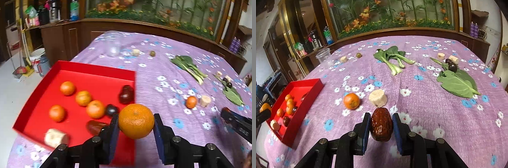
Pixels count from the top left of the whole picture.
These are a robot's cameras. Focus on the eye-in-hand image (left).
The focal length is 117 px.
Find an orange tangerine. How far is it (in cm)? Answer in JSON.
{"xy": [136, 121], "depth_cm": 9.9}
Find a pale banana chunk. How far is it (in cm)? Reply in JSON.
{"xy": [54, 137], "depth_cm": 13.4}
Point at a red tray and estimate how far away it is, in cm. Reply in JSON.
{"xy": [91, 68], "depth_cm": 30.3}
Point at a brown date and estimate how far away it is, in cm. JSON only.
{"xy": [95, 126], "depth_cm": 18.0}
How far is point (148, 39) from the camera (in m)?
0.634
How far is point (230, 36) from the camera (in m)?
1.152
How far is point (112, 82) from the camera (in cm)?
30.9
